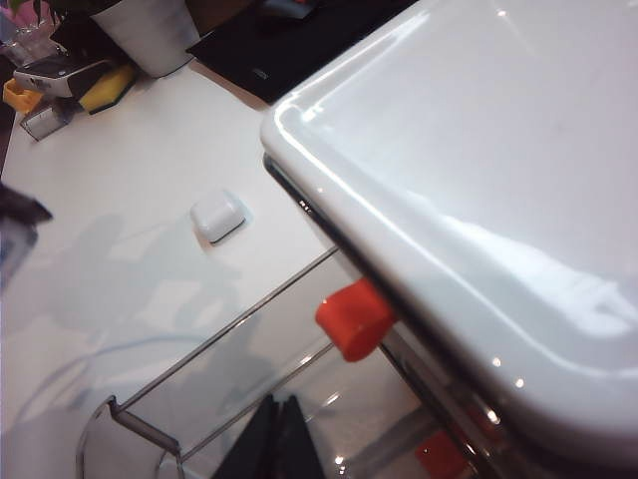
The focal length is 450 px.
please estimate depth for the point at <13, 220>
Around 185 mm.
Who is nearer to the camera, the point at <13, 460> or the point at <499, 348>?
The point at <499, 348>.
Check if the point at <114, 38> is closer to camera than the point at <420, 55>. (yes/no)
No.
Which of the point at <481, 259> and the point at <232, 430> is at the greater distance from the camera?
The point at <232, 430>.
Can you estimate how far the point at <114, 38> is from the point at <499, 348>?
Around 924 mm.
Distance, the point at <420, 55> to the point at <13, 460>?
Around 380 mm.
